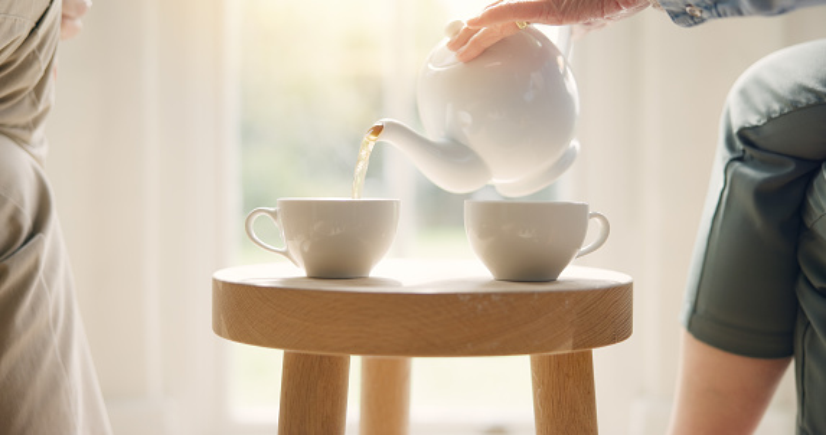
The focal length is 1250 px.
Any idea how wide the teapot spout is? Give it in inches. 1.4
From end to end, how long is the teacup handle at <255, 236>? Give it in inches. 2.2
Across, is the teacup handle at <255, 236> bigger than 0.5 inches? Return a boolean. true
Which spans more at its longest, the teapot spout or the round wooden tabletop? round wooden tabletop
